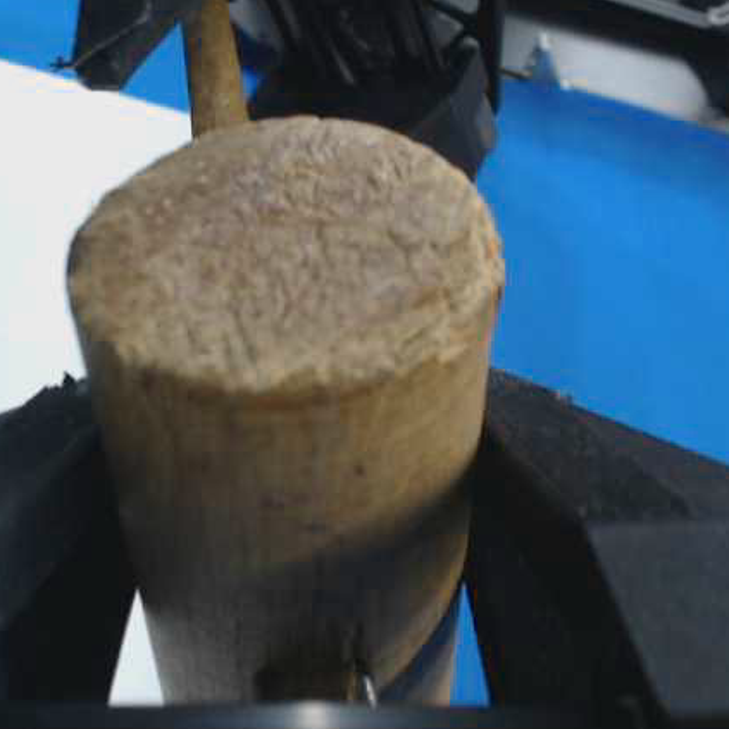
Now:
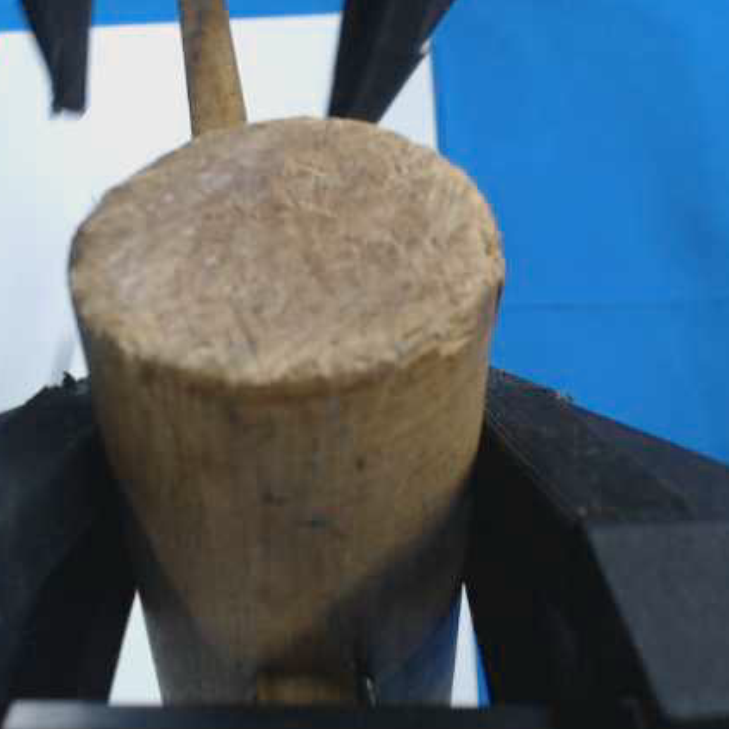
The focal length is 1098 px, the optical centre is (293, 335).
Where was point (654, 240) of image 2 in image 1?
hidden
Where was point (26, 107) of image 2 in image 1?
out of view
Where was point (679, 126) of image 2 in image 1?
[561, 340]
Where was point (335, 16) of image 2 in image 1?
hidden
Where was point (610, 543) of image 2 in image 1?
on the gripper
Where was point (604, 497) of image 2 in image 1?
on the gripper
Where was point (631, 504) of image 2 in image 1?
on the gripper
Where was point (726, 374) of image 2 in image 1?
hidden
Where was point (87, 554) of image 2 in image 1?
on the gripper
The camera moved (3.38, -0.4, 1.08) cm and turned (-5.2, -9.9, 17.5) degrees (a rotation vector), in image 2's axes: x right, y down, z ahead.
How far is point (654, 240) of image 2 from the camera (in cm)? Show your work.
Same point in image 1: hidden, so can't triangulate
Estimated depth ≈ 44.4 cm
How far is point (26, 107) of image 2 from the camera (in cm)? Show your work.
Same point in image 1: out of view, so can't triangulate
Estimated depth ≈ 54.0 cm
